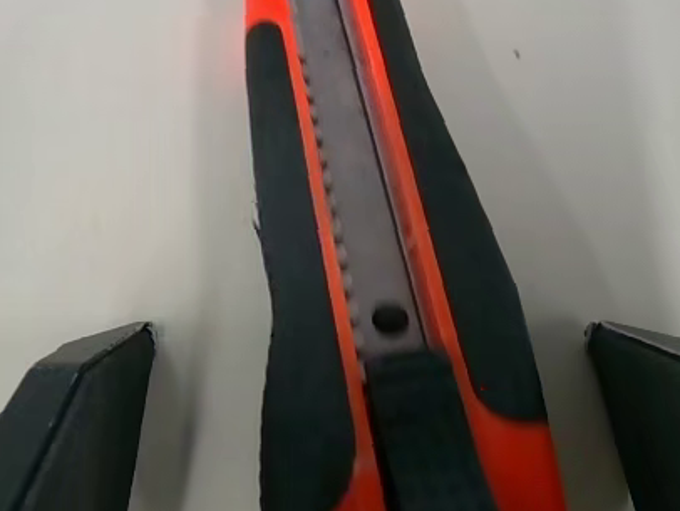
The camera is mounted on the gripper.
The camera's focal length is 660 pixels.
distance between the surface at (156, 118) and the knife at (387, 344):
7.1cm
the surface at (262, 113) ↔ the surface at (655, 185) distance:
6.9cm
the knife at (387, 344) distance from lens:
8.3cm
